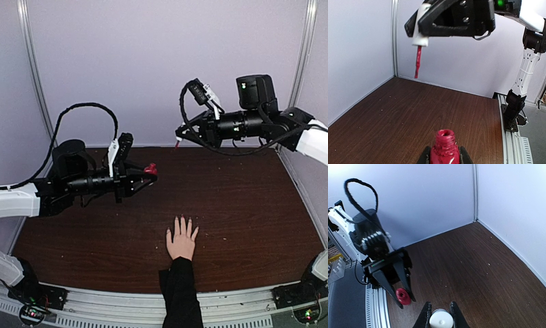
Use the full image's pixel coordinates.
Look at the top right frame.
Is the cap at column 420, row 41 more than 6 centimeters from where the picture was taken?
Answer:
yes
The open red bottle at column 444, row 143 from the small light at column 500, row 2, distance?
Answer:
25.8 centimeters
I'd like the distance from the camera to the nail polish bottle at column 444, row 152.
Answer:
6.7 centimeters
